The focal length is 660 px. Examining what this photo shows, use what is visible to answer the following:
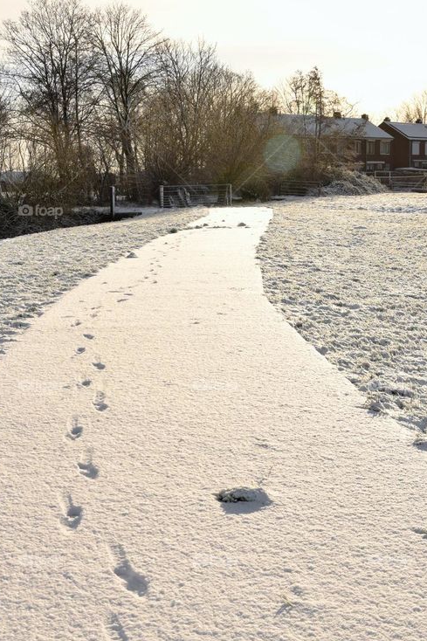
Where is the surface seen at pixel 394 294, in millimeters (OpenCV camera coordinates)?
(2170, -309, 8213)

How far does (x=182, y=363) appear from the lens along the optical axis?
506cm

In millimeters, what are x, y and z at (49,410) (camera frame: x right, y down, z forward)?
(-1055, 575, 4134)

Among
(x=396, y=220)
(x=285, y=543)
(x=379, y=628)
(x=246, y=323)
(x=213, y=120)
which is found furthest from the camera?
(x=213, y=120)

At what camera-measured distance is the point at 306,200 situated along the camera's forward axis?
1327 inches

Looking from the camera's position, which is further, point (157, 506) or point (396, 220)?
point (396, 220)

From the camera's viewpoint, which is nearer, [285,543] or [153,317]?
[285,543]

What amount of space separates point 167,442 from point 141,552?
3.56ft

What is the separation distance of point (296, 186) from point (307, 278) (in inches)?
1150

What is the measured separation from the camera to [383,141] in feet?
249

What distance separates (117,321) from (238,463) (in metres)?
3.43

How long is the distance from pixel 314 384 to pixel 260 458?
4.33 feet

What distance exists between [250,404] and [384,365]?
146 cm

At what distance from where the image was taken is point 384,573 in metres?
2.48

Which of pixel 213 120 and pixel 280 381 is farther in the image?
pixel 213 120

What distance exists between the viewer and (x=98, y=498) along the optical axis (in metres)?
3.00

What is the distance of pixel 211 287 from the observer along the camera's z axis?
8334 mm

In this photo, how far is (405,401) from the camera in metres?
4.36

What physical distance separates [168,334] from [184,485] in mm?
2903

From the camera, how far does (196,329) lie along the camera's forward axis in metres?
6.14

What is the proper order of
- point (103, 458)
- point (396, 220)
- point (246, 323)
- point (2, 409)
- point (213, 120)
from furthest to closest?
point (213, 120) > point (396, 220) > point (246, 323) > point (2, 409) > point (103, 458)

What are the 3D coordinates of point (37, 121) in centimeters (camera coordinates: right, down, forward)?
(-980, -1109, 3616)

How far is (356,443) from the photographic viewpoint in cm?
367
